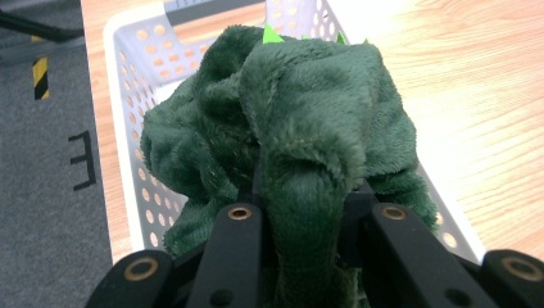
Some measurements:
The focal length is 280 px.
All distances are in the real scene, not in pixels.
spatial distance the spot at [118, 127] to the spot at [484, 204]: 28.1 centimetres
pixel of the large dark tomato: No large dark tomato visible
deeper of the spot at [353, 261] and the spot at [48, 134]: The spot at [48, 134]
